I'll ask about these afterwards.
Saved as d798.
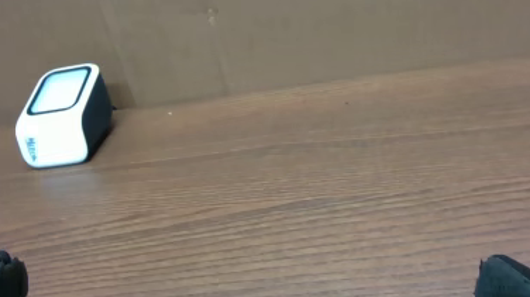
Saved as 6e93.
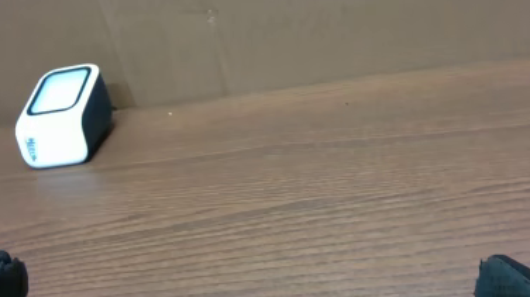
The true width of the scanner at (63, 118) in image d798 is 12.4 cm.
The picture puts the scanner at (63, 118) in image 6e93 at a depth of 54.7 cm.
